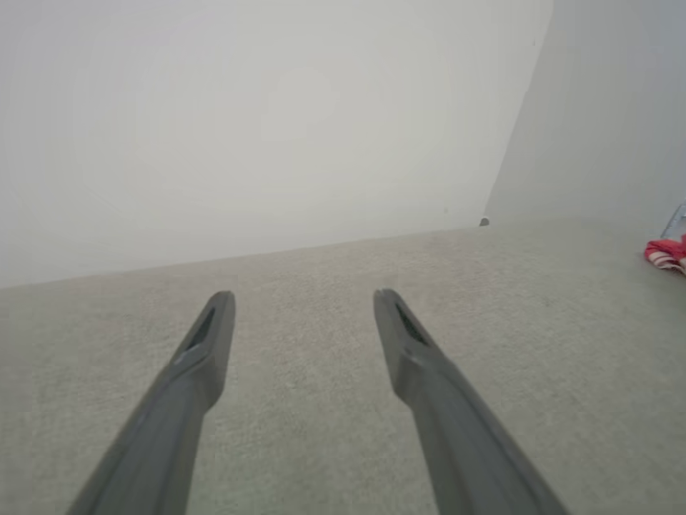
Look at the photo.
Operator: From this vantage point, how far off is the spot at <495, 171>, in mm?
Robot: ~713 mm
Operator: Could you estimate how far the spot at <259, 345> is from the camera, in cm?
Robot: ~23.7 cm
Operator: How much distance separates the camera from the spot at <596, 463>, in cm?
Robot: ~19.5 cm
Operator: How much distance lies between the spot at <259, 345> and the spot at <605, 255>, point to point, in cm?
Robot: ~39.2 cm
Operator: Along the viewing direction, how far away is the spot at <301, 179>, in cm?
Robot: ~51.3 cm
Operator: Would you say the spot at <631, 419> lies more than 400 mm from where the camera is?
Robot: No
